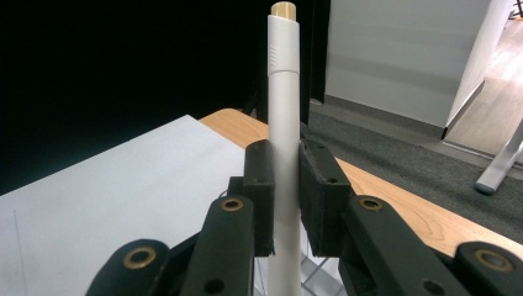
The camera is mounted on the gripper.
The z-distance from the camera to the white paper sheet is 0.323m.
